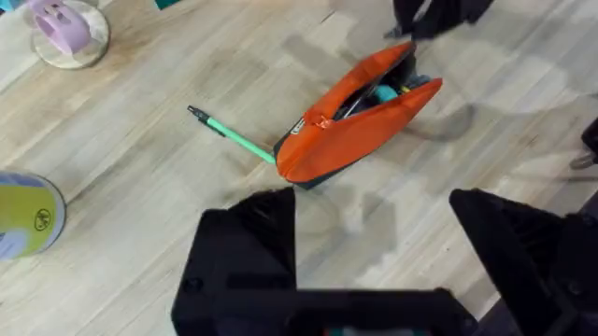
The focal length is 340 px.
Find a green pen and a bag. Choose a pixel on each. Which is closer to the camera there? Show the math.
Green pen: at (204, 118), depth ≈ 46.6 cm
Bag: at (331, 139), depth ≈ 38.5 cm
Depths: 38.5 < 46.6
Closer: bag
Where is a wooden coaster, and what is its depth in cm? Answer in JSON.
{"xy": [78, 61], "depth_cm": 46.7}
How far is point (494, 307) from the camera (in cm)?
45.7
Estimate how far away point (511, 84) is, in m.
0.496
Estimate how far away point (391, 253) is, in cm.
46.1
